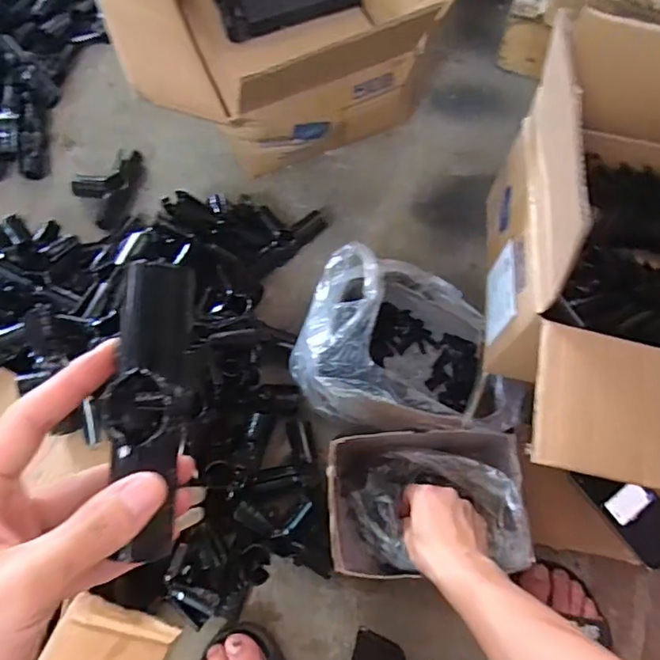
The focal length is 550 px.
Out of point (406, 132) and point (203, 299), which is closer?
point (203, 299)

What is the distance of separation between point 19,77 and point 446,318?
2.540 ft

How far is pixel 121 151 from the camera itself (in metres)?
0.853

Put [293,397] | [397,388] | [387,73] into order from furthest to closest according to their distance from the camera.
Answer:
1. [387,73]
2. [293,397]
3. [397,388]

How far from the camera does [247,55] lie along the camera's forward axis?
2.805 feet

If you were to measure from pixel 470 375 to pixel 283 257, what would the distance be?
0.308 m

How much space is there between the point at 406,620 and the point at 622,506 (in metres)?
0.292

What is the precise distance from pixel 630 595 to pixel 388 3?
2.829 feet

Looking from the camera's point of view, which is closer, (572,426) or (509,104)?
(572,426)

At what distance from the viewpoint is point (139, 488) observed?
0.226 metres

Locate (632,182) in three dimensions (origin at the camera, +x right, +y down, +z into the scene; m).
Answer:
(0.363, -0.177, 0.660)

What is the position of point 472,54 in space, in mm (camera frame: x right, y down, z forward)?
(253, -492, 982)

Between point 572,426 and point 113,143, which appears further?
point 113,143

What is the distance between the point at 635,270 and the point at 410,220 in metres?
0.337

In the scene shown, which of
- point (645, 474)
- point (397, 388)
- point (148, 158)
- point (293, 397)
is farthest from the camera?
point (148, 158)

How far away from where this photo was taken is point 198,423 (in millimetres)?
584

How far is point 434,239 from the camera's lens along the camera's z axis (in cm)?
83.5

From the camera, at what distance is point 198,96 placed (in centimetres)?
72.5

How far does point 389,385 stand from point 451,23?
766 millimetres

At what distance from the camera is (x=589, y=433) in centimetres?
49.3

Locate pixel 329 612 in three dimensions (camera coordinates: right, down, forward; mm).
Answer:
(0, 323, 631)

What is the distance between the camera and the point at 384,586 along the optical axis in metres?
0.642

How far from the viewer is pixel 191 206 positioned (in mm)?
768
